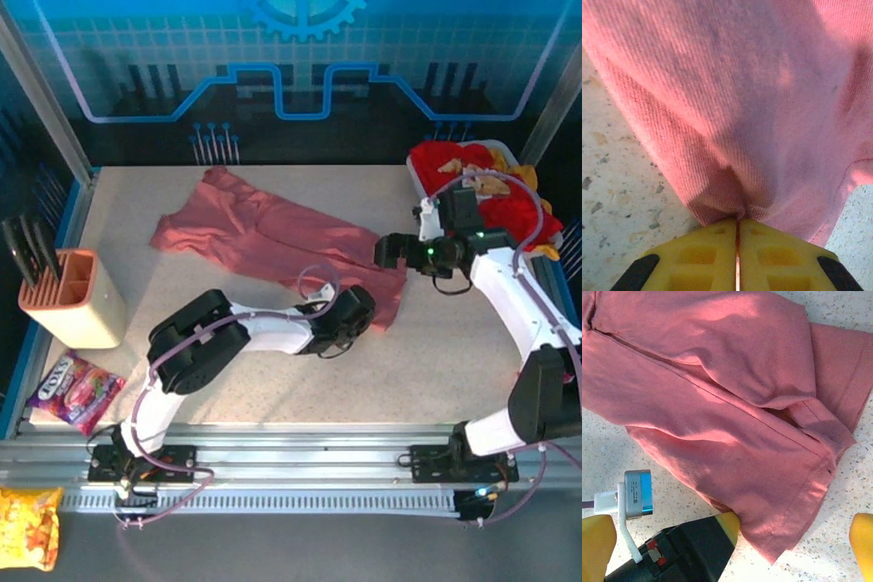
Q1. What depth would a depth sensor at the camera report for the pink t-shirt at (770, 103)? A rough figure will do.
A1. 7 centimetres.

Q2. What depth would a depth sensor at the camera report for the spot at (617, 161)? A rough figure will do.
A2. 6 centimetres.

Q3. What depth would a depth sensor at the camera report for the spot at (841, 18)? A rough figure will do.
A3. 8 centimetres.

Q4. What depth would a depth sensor at the camera report for the spot at (863, 127)? A rough figure will do.
A4. 11 centimetres.

